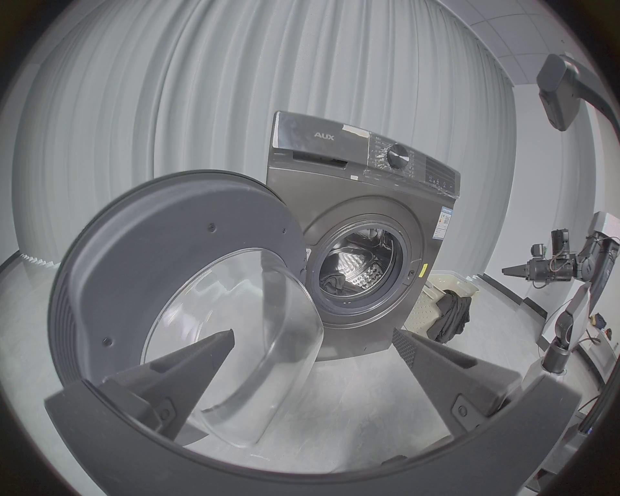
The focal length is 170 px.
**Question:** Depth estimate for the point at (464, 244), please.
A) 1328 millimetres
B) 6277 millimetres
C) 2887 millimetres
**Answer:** A

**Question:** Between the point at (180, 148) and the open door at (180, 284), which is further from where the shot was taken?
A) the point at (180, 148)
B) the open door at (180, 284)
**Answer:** A

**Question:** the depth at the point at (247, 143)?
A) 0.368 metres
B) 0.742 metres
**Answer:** B

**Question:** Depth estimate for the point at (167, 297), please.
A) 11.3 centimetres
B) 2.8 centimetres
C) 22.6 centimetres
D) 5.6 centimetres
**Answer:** A

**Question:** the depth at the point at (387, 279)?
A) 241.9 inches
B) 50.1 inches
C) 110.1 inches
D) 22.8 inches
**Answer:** D

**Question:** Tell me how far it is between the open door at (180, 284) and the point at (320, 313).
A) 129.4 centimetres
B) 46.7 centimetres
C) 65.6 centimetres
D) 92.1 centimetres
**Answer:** B

